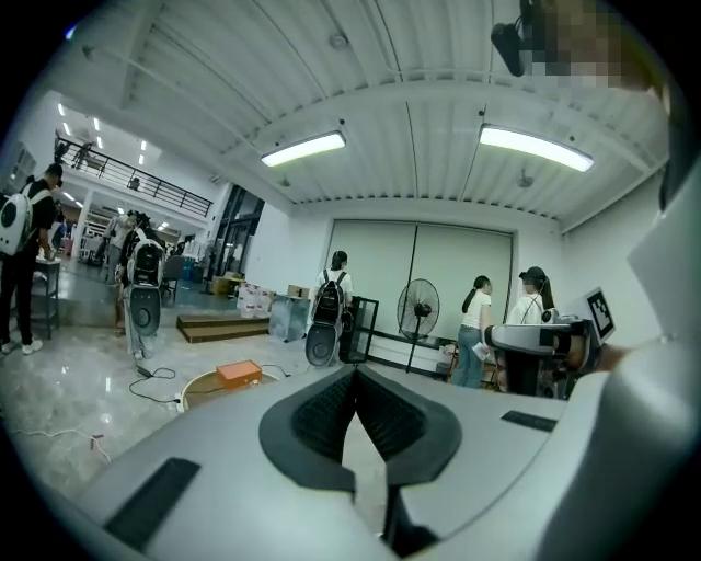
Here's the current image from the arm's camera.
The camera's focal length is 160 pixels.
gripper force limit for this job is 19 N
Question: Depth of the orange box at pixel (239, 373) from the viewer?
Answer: 2.6 ft

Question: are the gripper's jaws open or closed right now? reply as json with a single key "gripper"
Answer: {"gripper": "closed"}

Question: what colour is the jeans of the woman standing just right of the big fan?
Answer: blue

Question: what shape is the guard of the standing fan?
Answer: round

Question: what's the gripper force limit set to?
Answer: 19 N

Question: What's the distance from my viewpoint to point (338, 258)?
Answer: 6.1 ft

